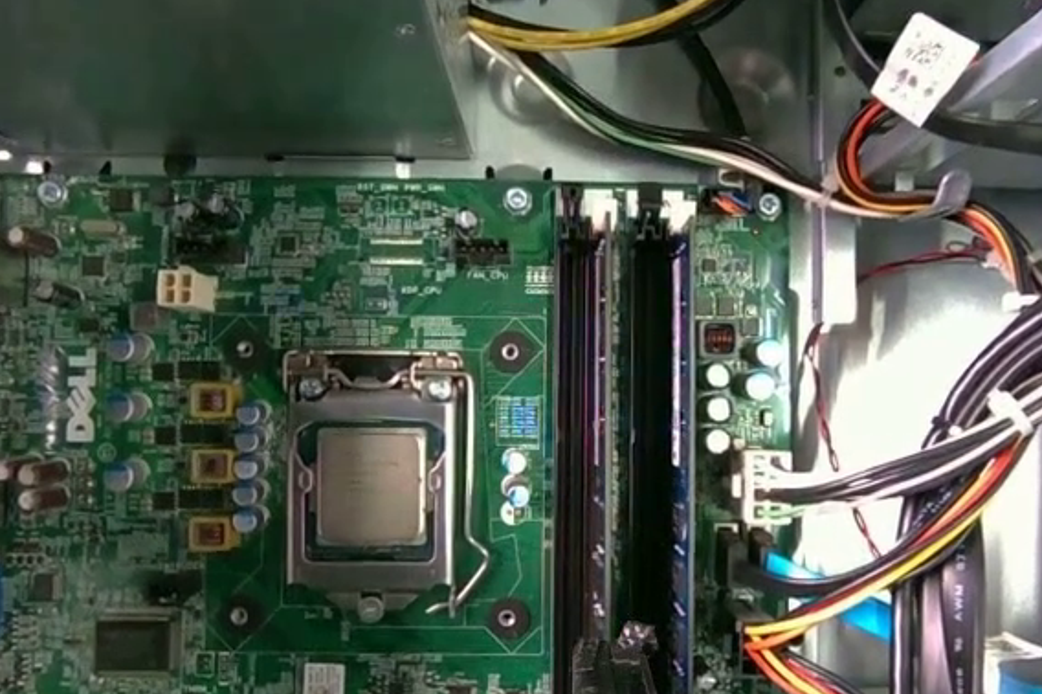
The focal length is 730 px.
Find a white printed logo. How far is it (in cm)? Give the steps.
Position in the image: (81, 366)
Edges: (79, 441), (82, 355)
Apparent span = √((82 - 79)² + (441 - 355)²) = 86 px
Real span ≈ 2.4 cm
Distance from the camera = focal length × real span / apparent span = 730 × 2.4 / 86 = 20.4 cm
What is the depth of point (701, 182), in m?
0.213
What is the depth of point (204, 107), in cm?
18.0
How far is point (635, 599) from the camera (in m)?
0.205
